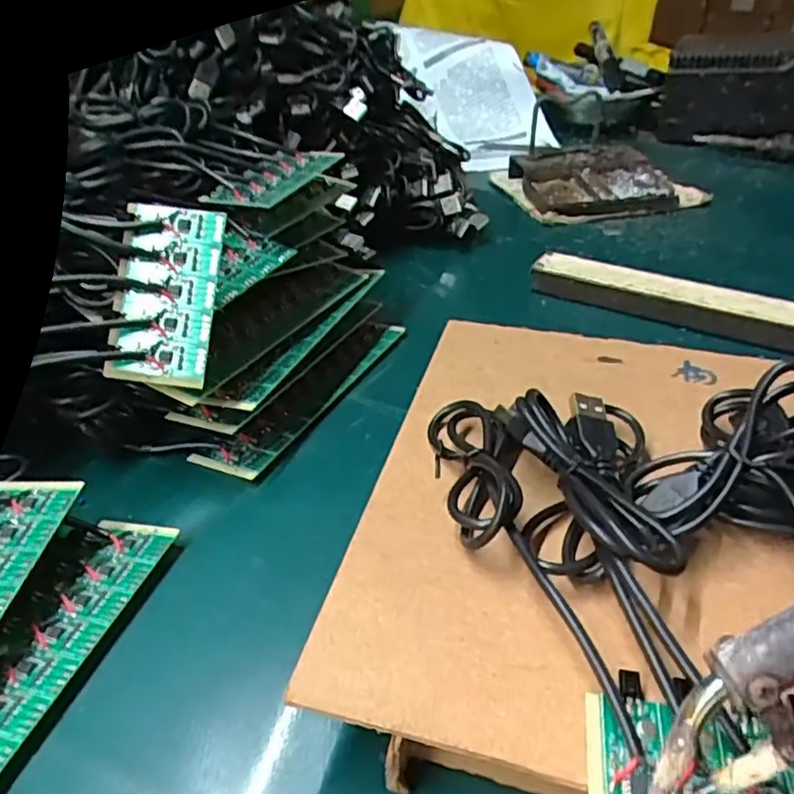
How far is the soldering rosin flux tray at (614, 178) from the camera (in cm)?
55.1
